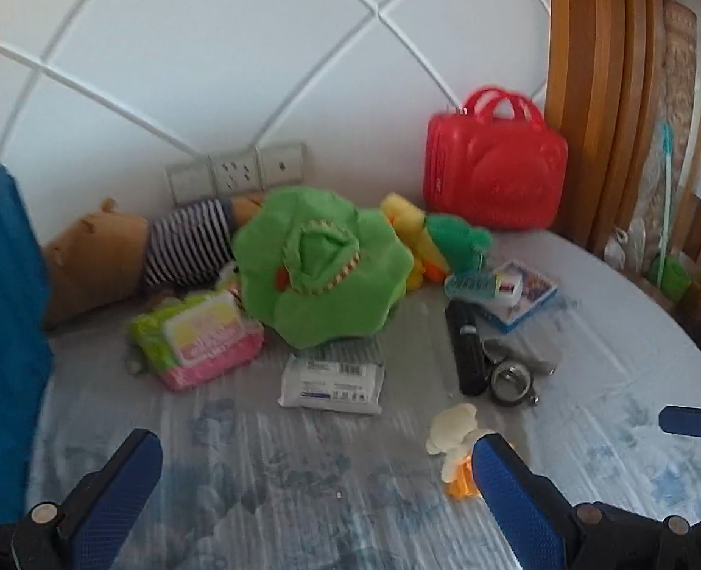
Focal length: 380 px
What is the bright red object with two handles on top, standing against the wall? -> It is a small red carrying case.
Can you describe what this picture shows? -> Plush toys, soft packs, a red case and assorted small items sit on a covered table against a white tiled wall, with gripper fingers in the foreground.
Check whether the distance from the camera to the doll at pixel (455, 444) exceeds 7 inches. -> yes
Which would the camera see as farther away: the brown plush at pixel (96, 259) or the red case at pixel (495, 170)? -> the red case
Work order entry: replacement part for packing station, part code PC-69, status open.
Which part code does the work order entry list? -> Part code PC-69
